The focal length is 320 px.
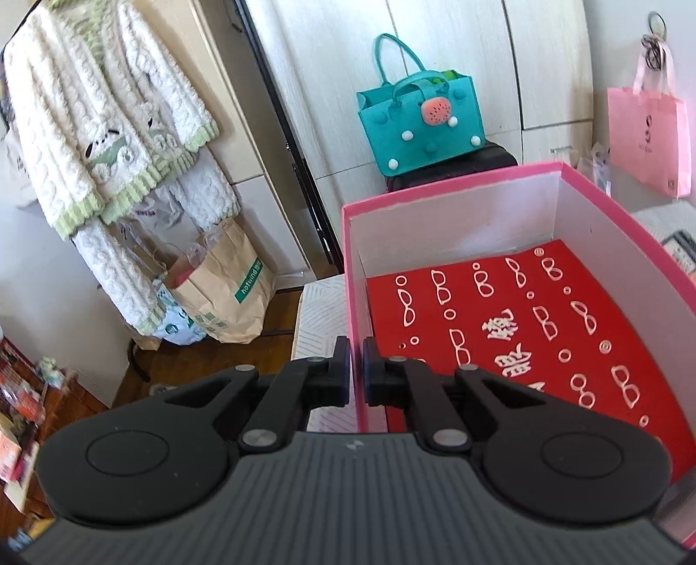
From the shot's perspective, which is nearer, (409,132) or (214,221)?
(409,132)

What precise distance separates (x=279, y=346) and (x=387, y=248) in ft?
3.202

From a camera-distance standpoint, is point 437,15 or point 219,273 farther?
point 219,273

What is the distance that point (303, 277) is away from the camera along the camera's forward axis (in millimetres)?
1321

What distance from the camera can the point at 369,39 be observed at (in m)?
0.715

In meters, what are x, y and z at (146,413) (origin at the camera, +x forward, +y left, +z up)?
(0.060, 0.049, -0.035)

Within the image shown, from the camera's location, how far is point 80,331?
91.8 centimetres

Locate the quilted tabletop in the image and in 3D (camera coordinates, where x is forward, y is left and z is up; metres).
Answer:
[322, 322], at (0.308, 0.029, -0.052)

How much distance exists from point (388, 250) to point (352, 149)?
2.383 feet

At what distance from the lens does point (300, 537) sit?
0.119 feet

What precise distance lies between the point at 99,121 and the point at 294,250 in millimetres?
861

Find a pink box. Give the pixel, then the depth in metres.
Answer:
[457, 204], 0.256 metres

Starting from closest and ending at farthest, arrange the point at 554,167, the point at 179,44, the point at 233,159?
1. the point at 554,167
2. the point at 179,44
3. the point at 233,159

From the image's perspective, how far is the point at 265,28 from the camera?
66.7 centimetres

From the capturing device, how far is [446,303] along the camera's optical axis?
25.4 centimetres

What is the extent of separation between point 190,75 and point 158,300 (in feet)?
2.258

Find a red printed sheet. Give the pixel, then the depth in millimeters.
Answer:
(513, 330), 215 millimeters

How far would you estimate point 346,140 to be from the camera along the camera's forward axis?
0.901 meters

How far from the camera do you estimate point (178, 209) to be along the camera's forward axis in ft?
3.571

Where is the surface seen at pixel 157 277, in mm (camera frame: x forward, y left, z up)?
(1130, 780, -35)
